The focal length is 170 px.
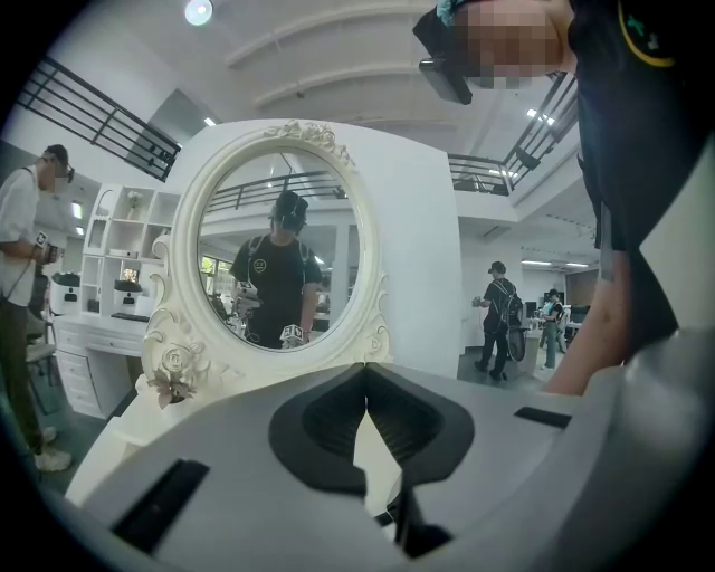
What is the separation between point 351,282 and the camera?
1.780 ft

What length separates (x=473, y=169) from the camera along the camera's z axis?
2.607 metres

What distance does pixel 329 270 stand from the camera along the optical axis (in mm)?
513

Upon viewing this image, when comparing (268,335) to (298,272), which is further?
(298,272)

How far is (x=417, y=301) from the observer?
0.786 m

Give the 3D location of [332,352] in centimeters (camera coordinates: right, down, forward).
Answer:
(-7.2, 18.3, 42.5)

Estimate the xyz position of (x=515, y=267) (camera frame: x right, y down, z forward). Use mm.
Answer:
(3678, -382, 3137)

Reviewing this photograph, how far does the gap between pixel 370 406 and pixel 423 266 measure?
0.787 meters

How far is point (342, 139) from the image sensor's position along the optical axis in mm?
937

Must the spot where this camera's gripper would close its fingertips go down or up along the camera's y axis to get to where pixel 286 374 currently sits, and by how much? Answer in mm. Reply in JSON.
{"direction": "down", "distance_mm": 161}

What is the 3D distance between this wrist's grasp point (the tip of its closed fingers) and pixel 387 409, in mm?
34

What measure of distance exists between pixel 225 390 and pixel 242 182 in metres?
0.498

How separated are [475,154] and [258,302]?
557.6cm

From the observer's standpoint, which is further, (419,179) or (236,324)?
(419,179)

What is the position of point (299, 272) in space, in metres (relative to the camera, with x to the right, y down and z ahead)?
(-0.169, -0.033, 0.463)

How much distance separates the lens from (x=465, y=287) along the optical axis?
330.4cm

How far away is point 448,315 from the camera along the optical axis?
775 millimetres

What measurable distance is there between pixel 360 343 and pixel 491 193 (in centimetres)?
336.8

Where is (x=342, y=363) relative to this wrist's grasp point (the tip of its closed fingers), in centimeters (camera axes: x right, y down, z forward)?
(-5.7, 17.7, 34.7)

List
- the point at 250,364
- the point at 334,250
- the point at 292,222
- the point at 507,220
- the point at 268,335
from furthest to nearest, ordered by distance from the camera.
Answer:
the point at 507,220, the point at 334,250, the point at 292,222, the point at 268,335, the point at 250,364

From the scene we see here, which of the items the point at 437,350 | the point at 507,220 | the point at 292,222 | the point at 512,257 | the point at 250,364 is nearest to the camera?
the point at 250,364

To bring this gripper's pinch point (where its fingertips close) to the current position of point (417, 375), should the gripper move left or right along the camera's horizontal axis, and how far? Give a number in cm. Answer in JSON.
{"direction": "right", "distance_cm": 2.4}

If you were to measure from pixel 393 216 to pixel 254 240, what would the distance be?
67.9 centimetres

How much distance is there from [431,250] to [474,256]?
3.364m

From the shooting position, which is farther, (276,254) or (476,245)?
(476,245)

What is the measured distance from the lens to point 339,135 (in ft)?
3.104

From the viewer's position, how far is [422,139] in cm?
359.0
